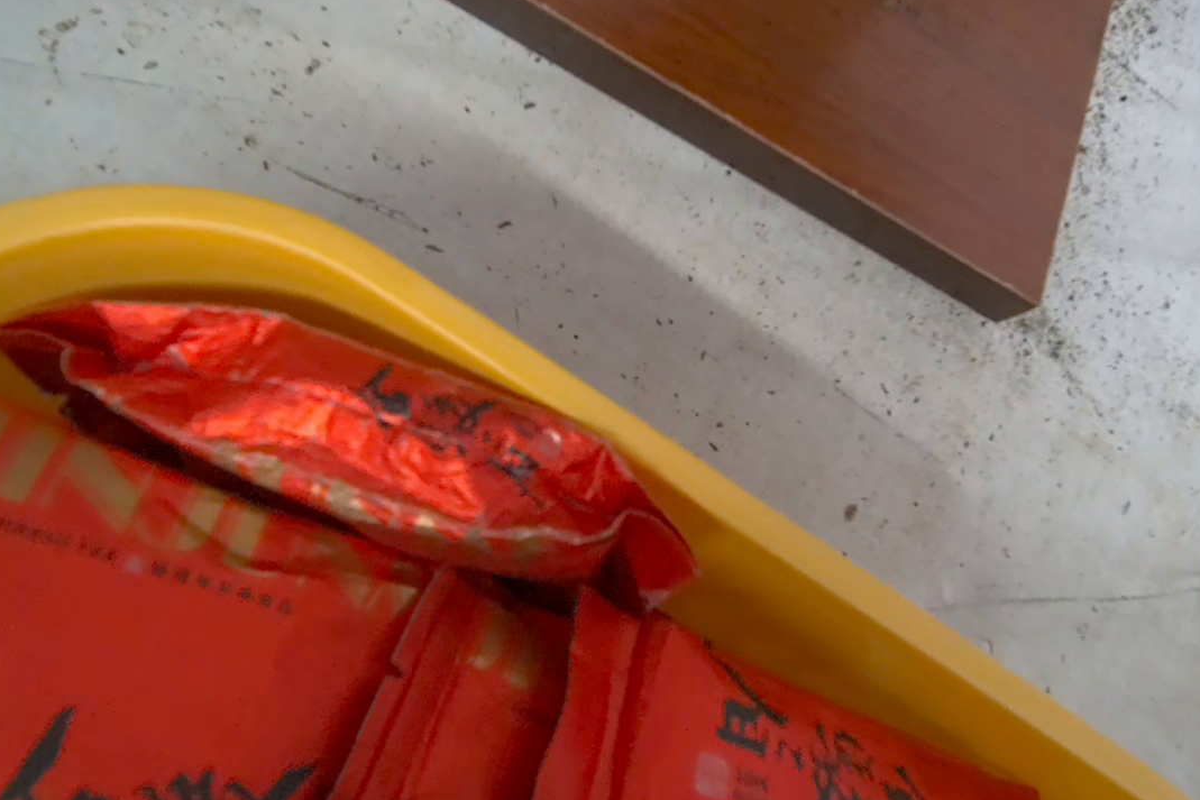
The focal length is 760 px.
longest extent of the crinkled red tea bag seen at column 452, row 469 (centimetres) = 9.4
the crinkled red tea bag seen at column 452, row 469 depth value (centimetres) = 10.0
